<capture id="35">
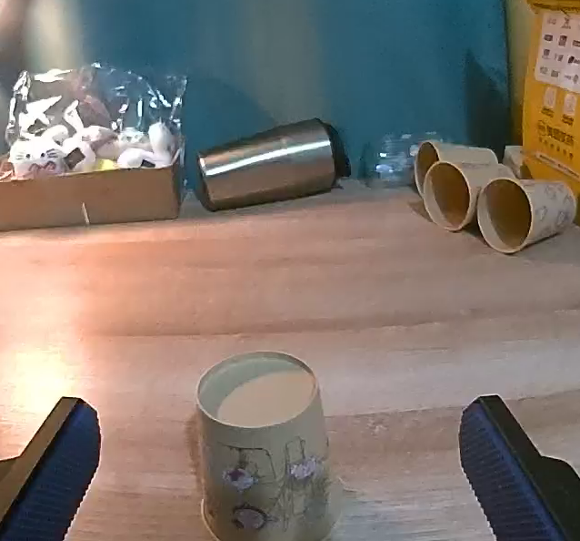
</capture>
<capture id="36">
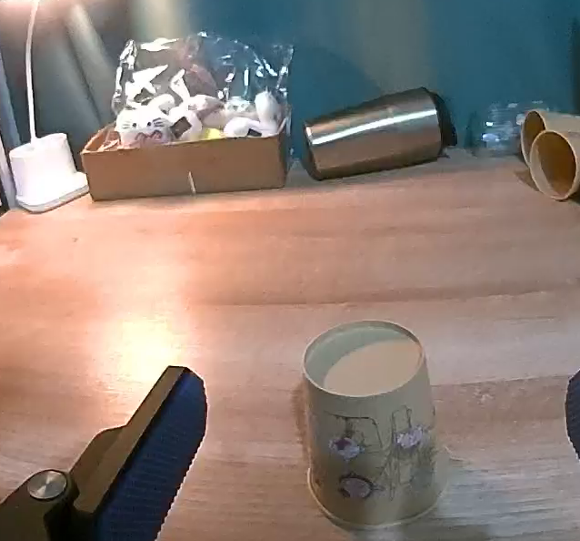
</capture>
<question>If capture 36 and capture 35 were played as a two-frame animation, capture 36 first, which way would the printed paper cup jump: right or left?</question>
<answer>left</answer>
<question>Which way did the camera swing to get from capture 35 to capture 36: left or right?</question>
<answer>left</answer>
